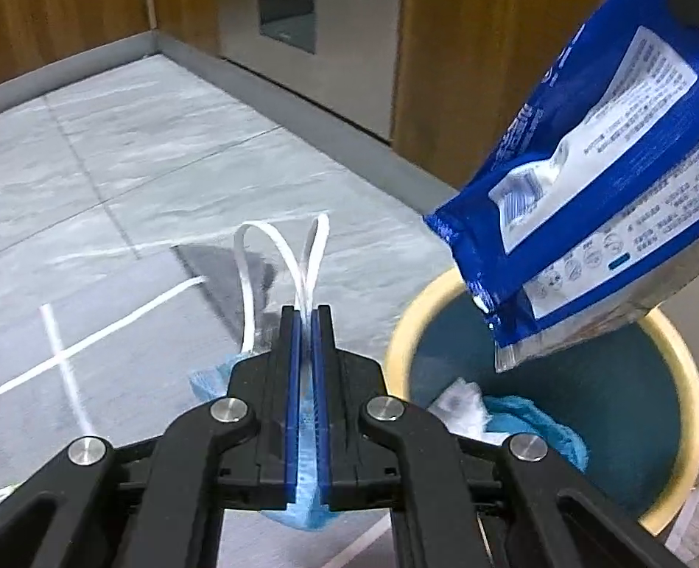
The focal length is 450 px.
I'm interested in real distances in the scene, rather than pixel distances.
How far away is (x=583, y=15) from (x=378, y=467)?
527mm

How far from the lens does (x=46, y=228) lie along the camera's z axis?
0.726 m

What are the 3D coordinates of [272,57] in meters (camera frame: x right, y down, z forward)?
(-0.161, -0.481, 0.874)

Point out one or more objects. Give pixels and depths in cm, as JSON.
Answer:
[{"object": "blue packet", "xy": [612, 170], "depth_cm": 14.3}]

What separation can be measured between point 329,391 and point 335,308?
0.567 metres

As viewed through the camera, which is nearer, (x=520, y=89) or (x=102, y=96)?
(x=520, y=89)

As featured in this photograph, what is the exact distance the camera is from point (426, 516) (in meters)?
0.059

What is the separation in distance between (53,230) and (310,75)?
0.588m

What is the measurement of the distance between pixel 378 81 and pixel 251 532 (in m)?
0.672

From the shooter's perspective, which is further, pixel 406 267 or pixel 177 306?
pixel 406 267

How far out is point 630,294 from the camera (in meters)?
0.152

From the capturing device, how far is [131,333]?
0.329 m

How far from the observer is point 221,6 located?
0.908 meters

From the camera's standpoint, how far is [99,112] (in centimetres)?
103.9

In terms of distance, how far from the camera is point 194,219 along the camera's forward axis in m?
0.766

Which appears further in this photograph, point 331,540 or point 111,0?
point 111,0

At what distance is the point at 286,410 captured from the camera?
0.279 ft

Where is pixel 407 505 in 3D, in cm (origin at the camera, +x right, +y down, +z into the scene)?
(0.9, 3.3, 6.2)
